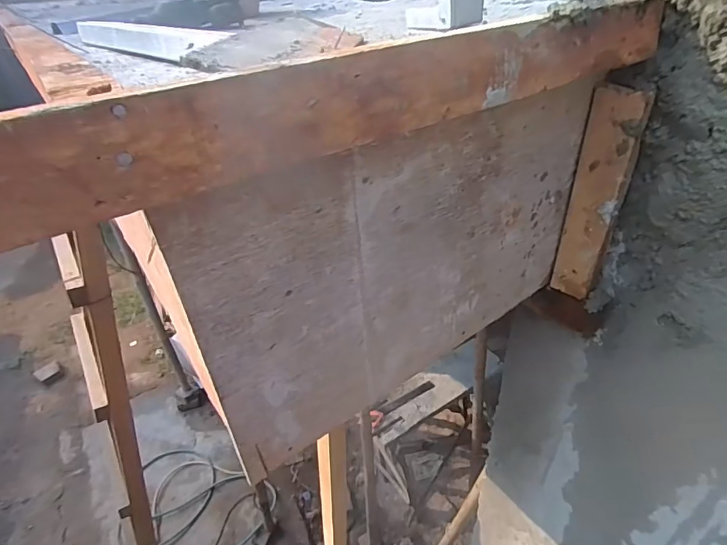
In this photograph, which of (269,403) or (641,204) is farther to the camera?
(641,204)

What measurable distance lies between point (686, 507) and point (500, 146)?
668 mm

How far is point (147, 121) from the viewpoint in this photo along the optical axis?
23.8cm

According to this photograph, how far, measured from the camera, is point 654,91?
1.695 feet

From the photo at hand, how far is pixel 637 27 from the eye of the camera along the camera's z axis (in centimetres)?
46.1

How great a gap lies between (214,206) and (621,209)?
0.556 m

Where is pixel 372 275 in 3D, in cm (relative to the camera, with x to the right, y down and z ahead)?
(0.9, 0.3, 45.0)

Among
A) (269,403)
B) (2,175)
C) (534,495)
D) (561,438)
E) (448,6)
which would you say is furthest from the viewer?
(534,495)

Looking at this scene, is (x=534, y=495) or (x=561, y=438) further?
(x=534, y=495)

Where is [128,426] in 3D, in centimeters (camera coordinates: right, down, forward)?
(-76.2, 49.9, 146.0)

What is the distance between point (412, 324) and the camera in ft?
1.730

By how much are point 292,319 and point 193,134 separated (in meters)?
0.199

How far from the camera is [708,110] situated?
0.485 metres

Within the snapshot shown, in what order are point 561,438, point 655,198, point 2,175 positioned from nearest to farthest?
point 2,175
point 655,198
point 561,438

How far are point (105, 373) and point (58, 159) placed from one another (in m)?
1.354

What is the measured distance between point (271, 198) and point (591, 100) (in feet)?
1.388

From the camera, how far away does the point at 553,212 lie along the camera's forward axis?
0.620 meters

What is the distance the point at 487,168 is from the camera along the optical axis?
48.7cm

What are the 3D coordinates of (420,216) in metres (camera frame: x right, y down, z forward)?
(0.057, -0.057, 0.454)

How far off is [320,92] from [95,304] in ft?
3.959

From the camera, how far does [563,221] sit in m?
0.647

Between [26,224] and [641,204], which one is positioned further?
[641,204]

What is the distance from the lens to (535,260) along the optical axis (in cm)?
64.7
